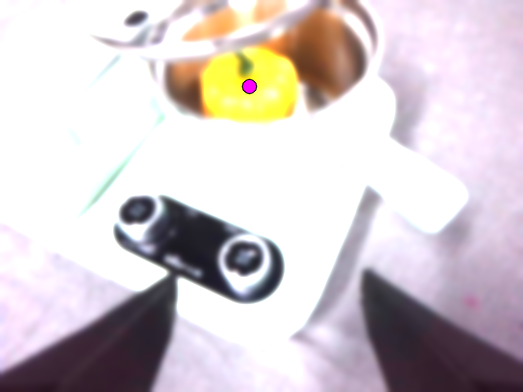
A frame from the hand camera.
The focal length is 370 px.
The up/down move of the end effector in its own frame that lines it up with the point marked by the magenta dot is 5 cm up.
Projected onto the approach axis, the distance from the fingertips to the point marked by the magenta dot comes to 19 cm.
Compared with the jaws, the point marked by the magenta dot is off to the left.
